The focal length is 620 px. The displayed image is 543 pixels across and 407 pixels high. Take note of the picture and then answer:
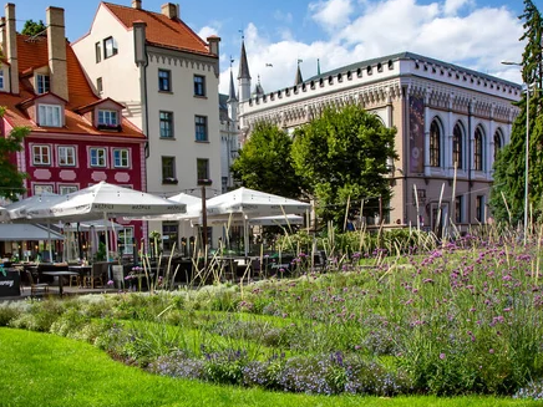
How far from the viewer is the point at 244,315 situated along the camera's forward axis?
446 inches

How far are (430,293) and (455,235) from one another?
2.56 m

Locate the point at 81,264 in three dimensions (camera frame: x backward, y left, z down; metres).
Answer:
(-19.98, 6.21, 2.00)

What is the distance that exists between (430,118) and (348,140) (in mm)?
15430

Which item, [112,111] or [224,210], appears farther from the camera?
[112,111]

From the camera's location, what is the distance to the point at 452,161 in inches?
2186

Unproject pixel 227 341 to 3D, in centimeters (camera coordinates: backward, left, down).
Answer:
(-789, 57, 178)

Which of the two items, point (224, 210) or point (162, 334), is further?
point (224, 210)

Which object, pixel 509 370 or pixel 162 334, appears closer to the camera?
pixel 509 370

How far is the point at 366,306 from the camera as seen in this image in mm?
8413

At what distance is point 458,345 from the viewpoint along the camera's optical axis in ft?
20.9

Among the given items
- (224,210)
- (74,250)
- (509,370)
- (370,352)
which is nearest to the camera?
(509,370)

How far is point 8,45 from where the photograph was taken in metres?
35.9

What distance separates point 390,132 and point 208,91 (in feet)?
40.1

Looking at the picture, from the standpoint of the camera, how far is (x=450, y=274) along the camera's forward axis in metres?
8.01

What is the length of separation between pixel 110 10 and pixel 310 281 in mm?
34830

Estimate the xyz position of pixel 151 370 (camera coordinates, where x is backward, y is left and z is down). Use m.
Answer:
(-7.41, 1.46, 2.03)

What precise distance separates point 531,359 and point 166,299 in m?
6.25

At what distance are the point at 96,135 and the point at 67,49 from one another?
1118cm

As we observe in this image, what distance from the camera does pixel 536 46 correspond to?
3731cm

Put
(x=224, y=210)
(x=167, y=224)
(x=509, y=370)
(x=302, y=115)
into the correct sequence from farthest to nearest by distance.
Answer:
(x=302, y=115)
(x=167, y=224)
(x=224, y=210)
(x=509, y=370)

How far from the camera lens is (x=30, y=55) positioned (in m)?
39.3

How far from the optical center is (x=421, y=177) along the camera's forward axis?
51.6 meters
